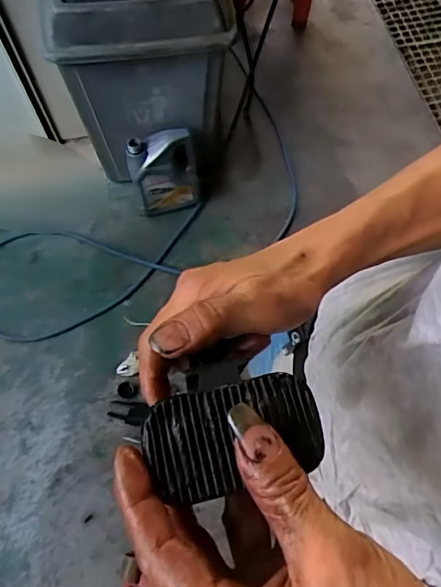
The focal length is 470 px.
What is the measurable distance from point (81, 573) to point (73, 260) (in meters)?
0.834

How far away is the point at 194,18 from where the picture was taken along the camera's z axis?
0.991 meters

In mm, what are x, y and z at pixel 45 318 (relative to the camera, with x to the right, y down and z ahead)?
(-504, 72, 1363)

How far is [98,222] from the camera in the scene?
1.484m

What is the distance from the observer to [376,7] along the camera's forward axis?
77.06 inches

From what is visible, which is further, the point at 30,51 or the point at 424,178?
the point at 30,51

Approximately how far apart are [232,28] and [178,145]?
323mm

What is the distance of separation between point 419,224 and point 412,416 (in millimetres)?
132

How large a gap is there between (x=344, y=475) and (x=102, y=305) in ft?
3.614

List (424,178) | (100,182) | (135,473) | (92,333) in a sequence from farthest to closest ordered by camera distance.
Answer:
(100,182) → (92,333) → (424,178) → (135,473)

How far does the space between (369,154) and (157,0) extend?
94.9cm

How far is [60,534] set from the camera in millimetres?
1147

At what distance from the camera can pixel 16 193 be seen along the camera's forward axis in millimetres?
1469

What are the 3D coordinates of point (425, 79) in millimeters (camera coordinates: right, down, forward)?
(774, -807, 1784)

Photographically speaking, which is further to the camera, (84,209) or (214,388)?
(84,209)

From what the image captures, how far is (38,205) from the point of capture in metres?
1.506

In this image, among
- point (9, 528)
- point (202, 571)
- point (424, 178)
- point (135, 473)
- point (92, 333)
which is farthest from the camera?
point (92, 333)

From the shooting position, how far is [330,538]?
17.6 cm

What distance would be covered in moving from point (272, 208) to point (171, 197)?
37.1 cm

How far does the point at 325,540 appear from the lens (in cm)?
17.5

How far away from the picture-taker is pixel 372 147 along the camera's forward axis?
1655 millimetres

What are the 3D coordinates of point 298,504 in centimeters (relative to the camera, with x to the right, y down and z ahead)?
(3.1, 8.3, 18.7)
